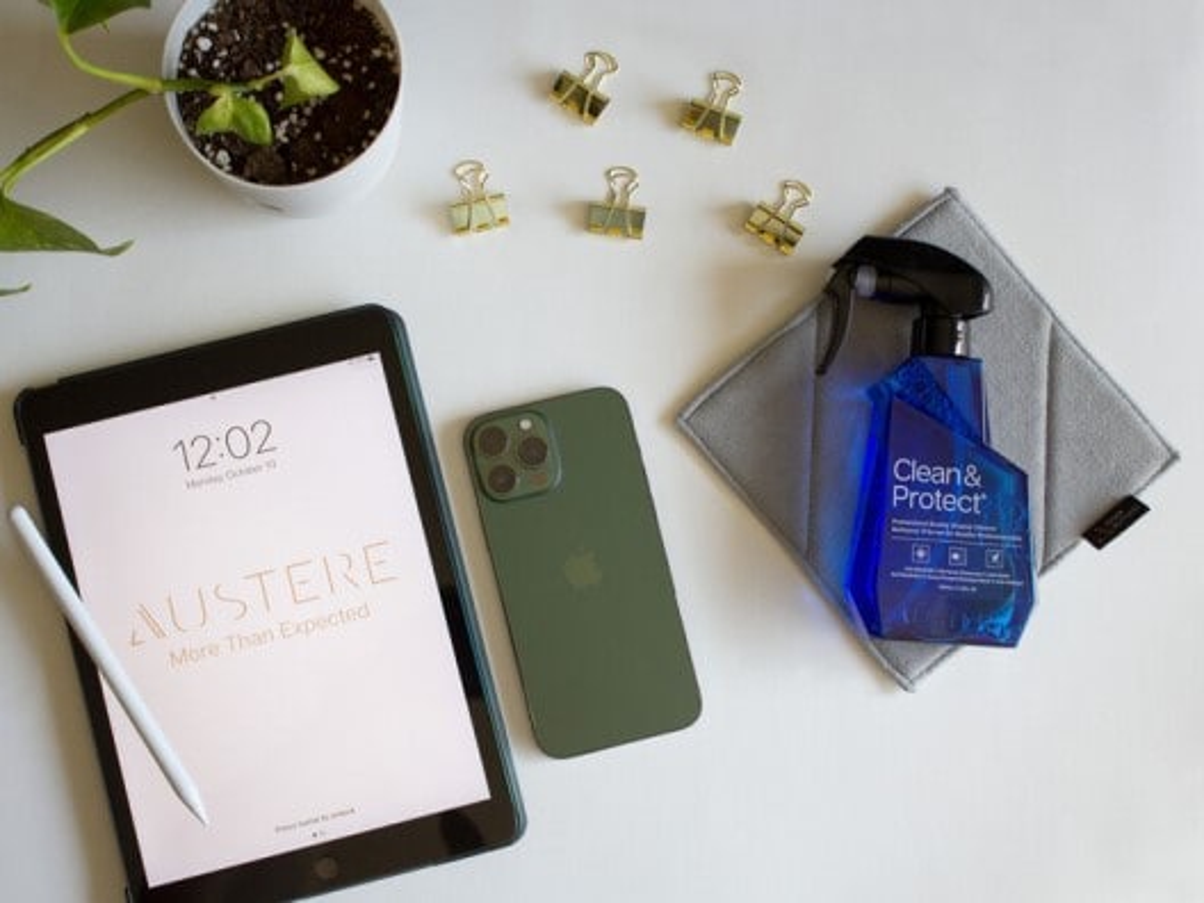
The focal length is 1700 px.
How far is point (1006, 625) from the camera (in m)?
0.76
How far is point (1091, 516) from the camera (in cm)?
79.4
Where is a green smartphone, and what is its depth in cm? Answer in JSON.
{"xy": [580, 571], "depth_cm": 77.9}
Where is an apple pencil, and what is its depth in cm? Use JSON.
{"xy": [108, 662], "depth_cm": 74.4}
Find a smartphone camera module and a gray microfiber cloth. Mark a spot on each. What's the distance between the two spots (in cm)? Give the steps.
Smartphone camera module: pixel (516, 457), depth ≈ 77.7 cm
Gray microfiber cloth: pixel (828, 422), depth ≈ 78.9 cm
Offset across the image ≈ 14.5 cm
Depth offset = 78.9 − 77.7 = 1.2 cm
Distance = √(offset across the image² + depth offset²) = √(14.5² + 1.2²) = 14.5 cm
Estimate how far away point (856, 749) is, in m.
0.79
